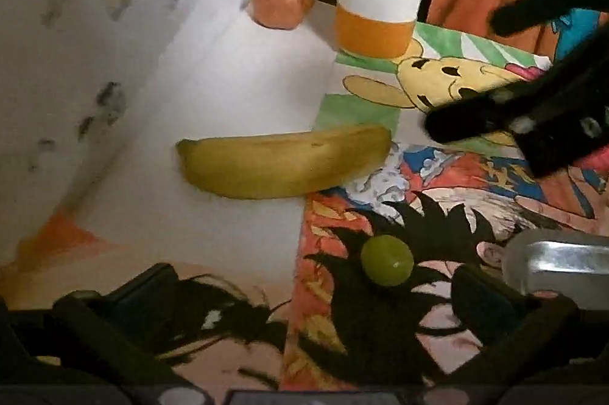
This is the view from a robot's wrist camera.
The green lime at (386, 258) is how far from the camera? Answer in centimetres. Tell me briefly. Answer: I'd say 21.9 cm.
How far should the jaws open to grab the green lime at (386, 258)? Answer in centimetres. Tell me briefly. Answer: Probably around 2.7 cm.
